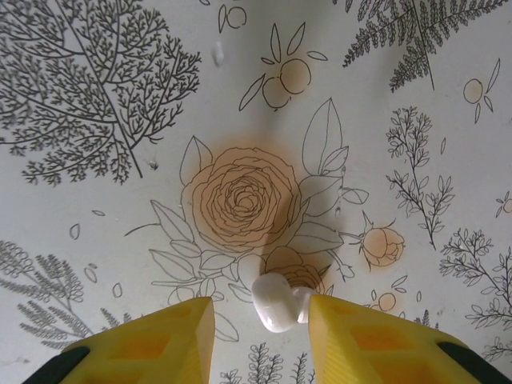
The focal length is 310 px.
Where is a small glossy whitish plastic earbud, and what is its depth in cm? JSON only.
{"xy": [282, 306], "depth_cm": 11.2}
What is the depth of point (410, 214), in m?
0.120
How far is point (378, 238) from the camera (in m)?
0.121
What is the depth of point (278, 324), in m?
0.114
